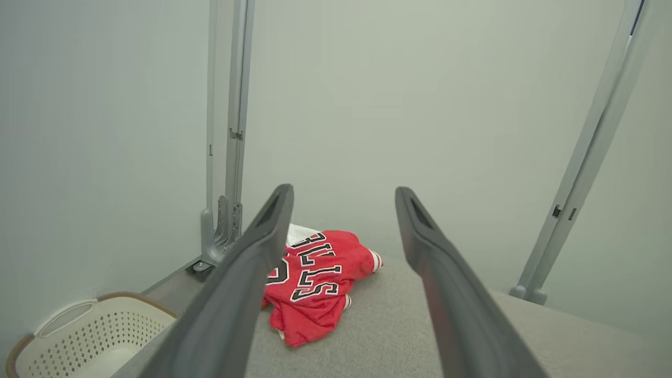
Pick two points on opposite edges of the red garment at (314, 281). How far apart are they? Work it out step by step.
Real span ≈ 18.1 cm
Edges: (278, 329), (351, 233)
Span in the image = √((351 − 278)² + (329 − 233)²) = 121 px
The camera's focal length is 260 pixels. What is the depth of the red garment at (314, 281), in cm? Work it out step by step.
Distance from the camera = focal length × real span / span in the image = 260 × 18.1 / 121 = 38.9 cm
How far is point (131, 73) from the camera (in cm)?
51.8
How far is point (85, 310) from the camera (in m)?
0.521
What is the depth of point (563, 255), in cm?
64.2
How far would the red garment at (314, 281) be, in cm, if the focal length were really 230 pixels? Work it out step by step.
Distance from the camera = focal length × real span / span in the image = 230 × 18.1 / 121 = 34.4 cm
